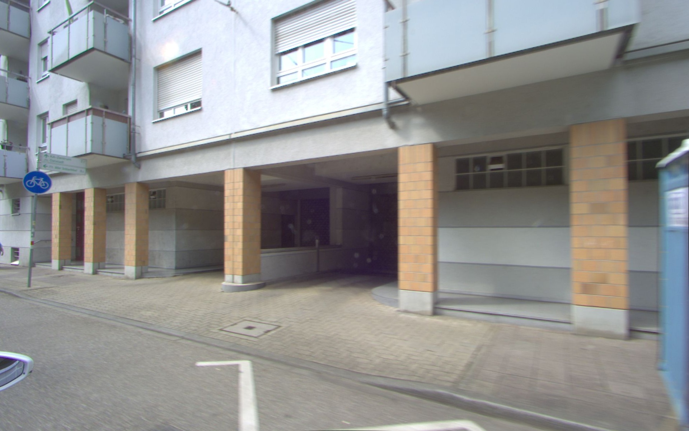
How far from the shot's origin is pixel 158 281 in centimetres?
980

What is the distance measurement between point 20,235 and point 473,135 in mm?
18763

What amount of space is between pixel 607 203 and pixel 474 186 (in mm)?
2473

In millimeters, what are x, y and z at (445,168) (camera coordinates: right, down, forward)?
(2037, -1031, 7132)

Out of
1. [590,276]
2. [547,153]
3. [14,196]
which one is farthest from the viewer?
[14,196]

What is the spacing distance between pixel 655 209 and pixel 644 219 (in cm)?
19

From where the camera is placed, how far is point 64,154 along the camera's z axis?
9.85m

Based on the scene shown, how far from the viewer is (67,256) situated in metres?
13.4

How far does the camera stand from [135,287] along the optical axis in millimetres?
8986

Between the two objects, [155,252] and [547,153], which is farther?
[155,252]

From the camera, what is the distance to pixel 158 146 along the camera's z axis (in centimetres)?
1000

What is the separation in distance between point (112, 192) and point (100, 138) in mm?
4655

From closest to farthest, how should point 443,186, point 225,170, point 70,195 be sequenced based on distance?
point 443,186, point 225,170, point 70,195

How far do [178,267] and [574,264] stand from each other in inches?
436

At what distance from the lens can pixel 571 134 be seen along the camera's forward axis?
602cm

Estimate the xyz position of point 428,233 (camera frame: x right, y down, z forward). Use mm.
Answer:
(1416, 186, 5951)

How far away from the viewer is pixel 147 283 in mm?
9567

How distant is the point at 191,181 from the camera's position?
1220 cm

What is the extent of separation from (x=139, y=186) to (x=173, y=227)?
68.0 inches

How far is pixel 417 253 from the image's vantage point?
602 cm

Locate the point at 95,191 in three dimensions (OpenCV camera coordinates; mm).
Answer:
(-8428, -1005, 11929)

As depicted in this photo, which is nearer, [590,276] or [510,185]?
[590,276]

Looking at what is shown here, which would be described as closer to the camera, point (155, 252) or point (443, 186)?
point (443, 186)
